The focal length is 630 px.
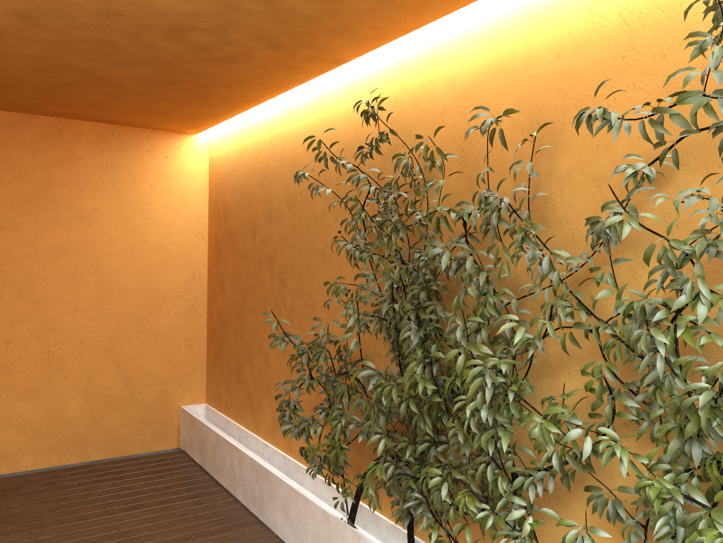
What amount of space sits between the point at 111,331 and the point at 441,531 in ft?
12.2

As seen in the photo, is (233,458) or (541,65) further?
(233,458)

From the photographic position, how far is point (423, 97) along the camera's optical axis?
3.26 metres

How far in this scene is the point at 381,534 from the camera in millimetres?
3540

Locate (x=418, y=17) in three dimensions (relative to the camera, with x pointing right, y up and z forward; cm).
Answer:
(27, 119, 295)

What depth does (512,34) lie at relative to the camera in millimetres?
2734

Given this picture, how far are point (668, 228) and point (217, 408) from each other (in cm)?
479

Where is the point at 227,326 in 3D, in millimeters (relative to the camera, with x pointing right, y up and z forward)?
(-1204, -493, 5637)

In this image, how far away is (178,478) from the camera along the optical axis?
16.9 feet

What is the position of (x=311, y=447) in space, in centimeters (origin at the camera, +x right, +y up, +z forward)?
(-27, -94, 335)

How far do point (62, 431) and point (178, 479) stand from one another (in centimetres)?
118

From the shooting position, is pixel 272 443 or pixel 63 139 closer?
pixel 272 443

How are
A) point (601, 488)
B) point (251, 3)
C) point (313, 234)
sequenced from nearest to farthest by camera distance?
point (601, 488) < point (251, 3) < point (313, 234)

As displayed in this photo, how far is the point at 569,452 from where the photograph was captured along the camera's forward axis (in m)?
2.25

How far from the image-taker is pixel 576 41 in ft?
8.04

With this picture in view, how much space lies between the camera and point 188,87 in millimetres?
4281

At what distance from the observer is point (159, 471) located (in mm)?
5302

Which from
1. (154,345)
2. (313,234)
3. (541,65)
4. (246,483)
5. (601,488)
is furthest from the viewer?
(154,345)

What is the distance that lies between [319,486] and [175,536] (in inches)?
39.1

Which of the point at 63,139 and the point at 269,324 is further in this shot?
the point at 63,139

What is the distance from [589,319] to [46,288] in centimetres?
462

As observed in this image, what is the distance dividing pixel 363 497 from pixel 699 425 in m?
1.62

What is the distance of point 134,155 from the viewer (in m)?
5.69
